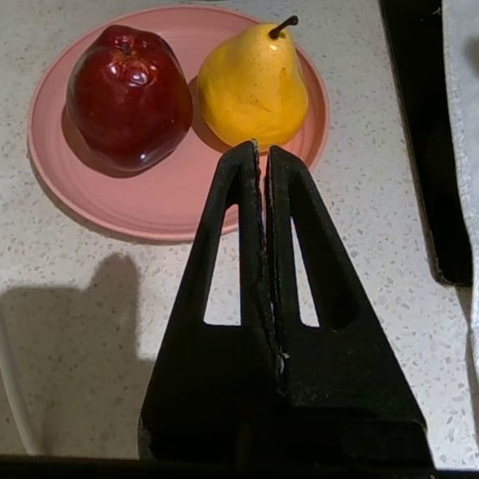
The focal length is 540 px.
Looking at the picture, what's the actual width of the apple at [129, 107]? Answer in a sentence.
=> A gripper closing on the apple at [129, 107] needs an opening of about 2.8 inches.
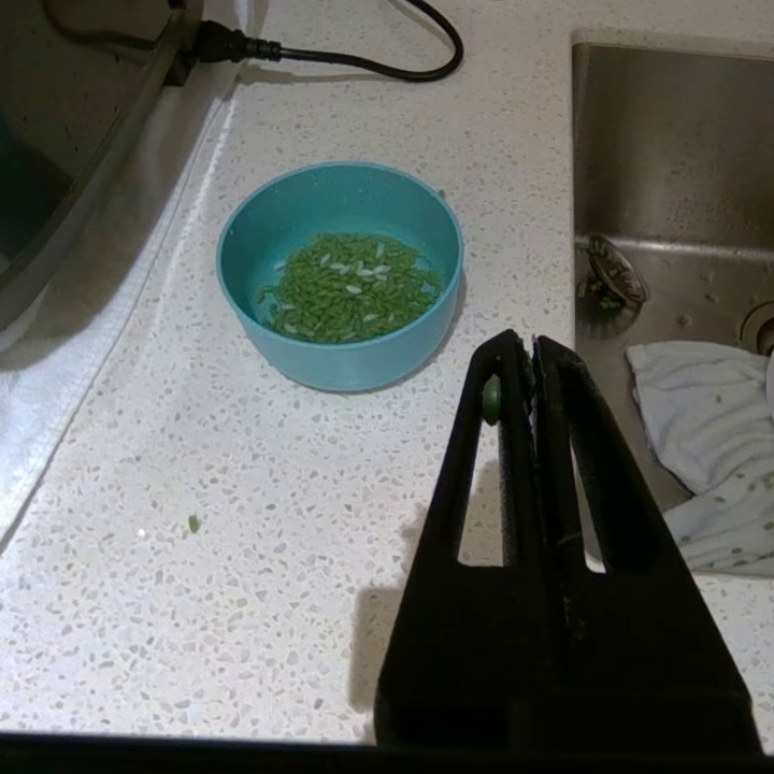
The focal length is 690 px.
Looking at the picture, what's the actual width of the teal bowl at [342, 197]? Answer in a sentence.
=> A gripper closing on the teal bowl at [342, 197] needs an opening of about 4.5 inches.
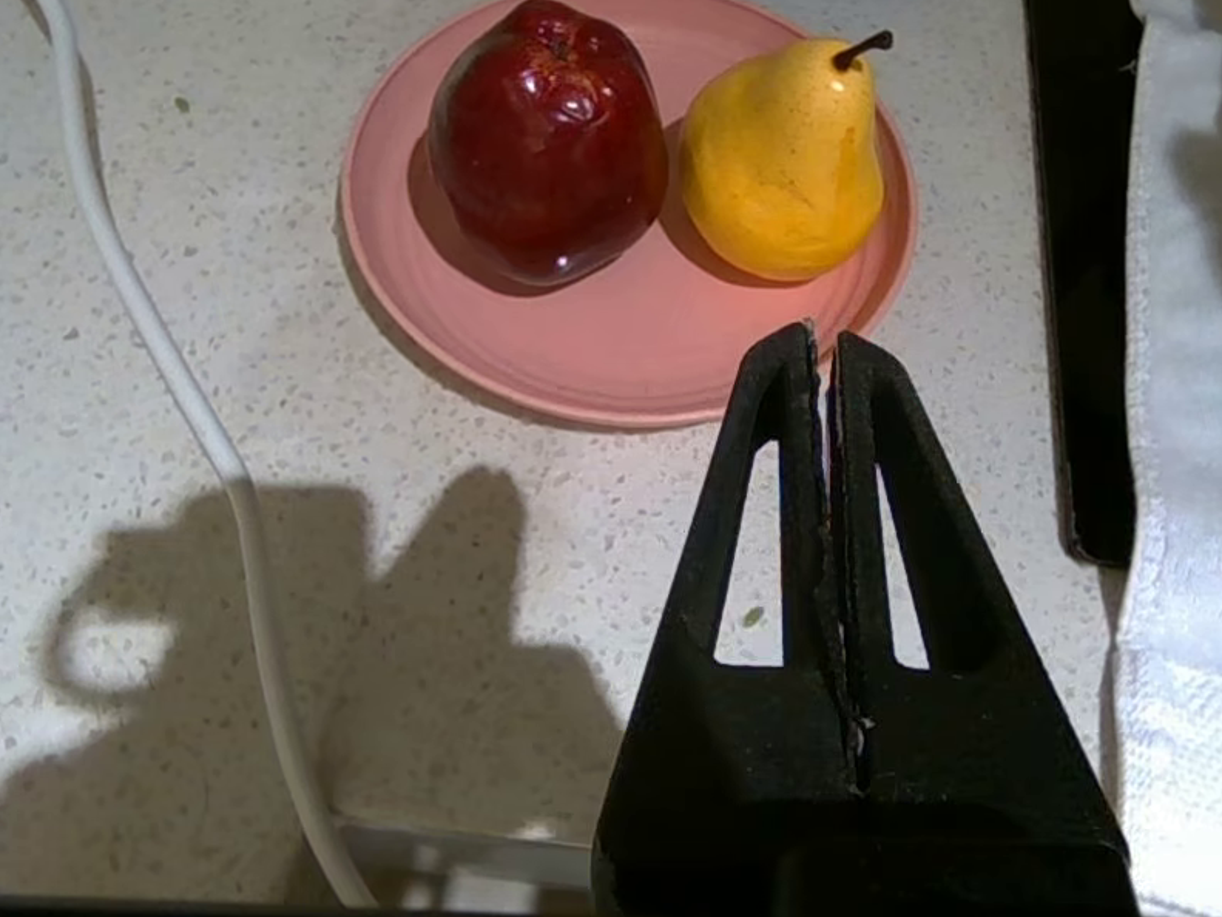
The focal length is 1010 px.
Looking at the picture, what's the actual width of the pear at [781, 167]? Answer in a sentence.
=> A gripper closing on the pear at [781, 167] needs an opening of about 2.6 inches.
